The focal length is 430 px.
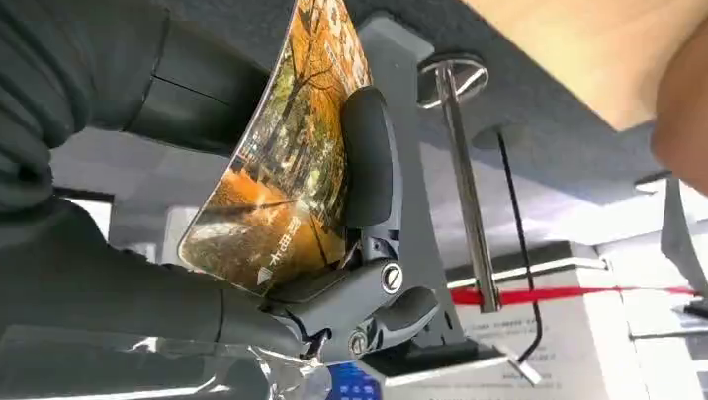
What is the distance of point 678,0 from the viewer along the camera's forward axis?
1.057 feet

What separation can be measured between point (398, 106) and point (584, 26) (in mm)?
1071

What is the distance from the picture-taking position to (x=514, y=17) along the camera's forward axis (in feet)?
1.051

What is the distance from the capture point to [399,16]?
138.2 centimetres

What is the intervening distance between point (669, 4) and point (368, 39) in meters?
1.139

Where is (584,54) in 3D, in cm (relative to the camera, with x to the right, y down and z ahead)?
(20.2, -12.7, 37.3)

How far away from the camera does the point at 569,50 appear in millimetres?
366

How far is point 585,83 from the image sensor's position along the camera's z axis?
41.5 centimetres

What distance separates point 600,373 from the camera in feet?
14.307

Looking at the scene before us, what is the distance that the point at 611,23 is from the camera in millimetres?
339

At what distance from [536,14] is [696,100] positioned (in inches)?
7.16

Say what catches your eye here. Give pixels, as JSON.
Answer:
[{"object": "card", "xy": [290, 169]}]

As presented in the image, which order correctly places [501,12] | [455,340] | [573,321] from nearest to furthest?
[501,12], [455,340], [573,321]

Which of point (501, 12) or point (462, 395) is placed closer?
point (501, 12)

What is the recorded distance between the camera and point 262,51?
1.446 meters

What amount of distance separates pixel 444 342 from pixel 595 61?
864mm

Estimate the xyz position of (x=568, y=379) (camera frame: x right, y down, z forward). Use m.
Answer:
(2.270, 1.912, 4.547)
